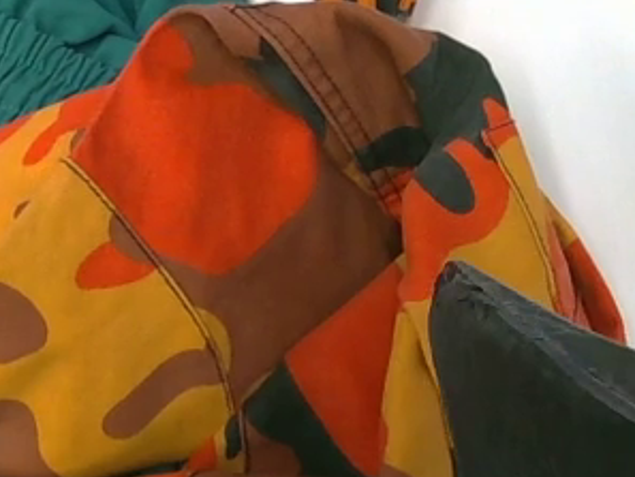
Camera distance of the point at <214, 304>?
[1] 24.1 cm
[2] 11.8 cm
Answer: 1
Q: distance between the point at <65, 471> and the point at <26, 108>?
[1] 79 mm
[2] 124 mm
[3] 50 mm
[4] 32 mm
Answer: 2
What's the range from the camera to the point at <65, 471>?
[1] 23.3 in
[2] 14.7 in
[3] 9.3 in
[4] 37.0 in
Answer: 3
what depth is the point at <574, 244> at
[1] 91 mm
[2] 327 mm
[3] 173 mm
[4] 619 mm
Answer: 2
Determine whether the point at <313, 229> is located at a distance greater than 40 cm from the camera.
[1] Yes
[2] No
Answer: 2
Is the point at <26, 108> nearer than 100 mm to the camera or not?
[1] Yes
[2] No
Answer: 2
